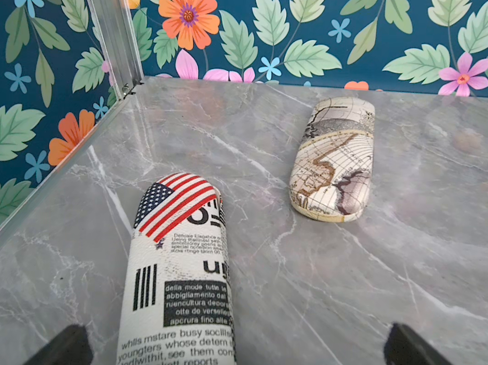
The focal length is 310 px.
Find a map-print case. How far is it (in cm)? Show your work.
Location: (331, 173)
Endpoints: (297, 155), (372, 162)
Size in the image = sqrt((372 - 297)^2 + (162 - 155)^2) = 75 px
True size: about 5.8 cm
Distance from the camera = focal length * true size / size in the image = 310 * 5.8 / 75 = 24.0 cm
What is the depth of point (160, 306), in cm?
16.6
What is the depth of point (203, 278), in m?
0.18
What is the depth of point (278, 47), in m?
0.42
